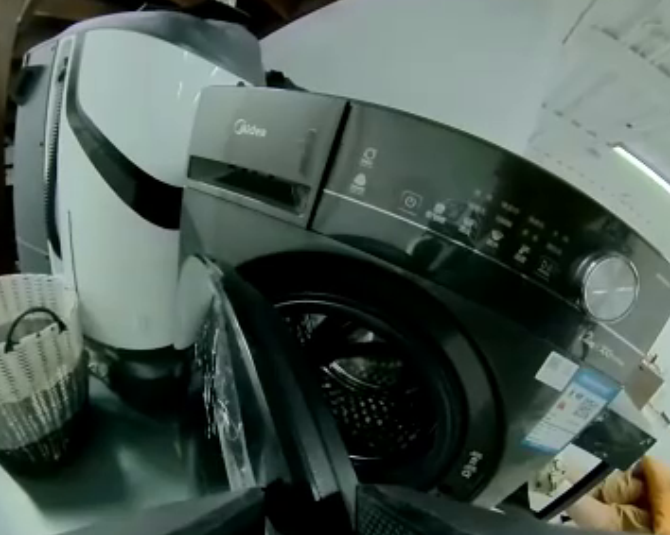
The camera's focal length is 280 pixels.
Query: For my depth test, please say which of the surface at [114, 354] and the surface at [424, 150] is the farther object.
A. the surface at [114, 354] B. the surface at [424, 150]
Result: A. the surface at [114, 354]
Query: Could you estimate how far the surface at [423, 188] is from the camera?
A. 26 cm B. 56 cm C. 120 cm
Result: A. 26 cm
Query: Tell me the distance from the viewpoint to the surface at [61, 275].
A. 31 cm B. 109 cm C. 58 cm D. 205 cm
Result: C. 58 cm
